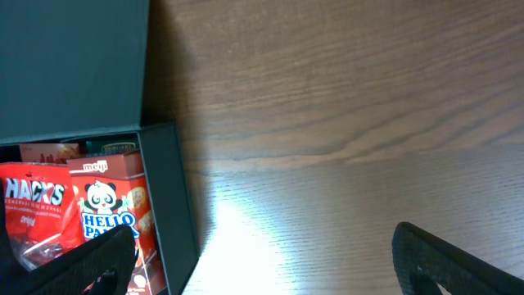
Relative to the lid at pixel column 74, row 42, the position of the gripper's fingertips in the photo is lower.
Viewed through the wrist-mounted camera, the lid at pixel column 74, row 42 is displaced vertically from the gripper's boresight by 0.057 m up.
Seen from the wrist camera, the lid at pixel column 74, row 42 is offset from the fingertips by 0.187 m left.
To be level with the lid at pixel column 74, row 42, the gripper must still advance 0.209 m.
